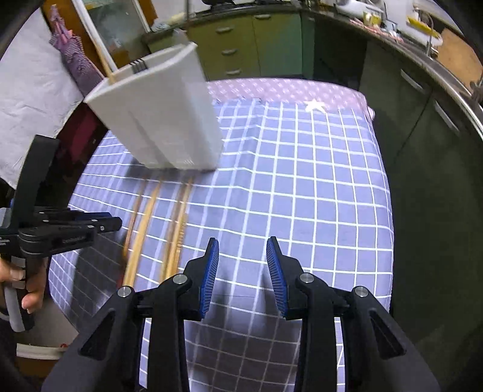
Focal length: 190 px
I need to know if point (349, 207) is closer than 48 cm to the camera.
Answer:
Yes
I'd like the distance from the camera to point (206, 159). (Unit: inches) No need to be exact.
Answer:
About 9 in
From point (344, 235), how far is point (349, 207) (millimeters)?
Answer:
About 37 mm
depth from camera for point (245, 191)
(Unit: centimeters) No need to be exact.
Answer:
About 23 cm
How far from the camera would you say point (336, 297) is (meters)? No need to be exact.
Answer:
About 0.07 m
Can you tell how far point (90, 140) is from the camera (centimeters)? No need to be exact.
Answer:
About 103 cm
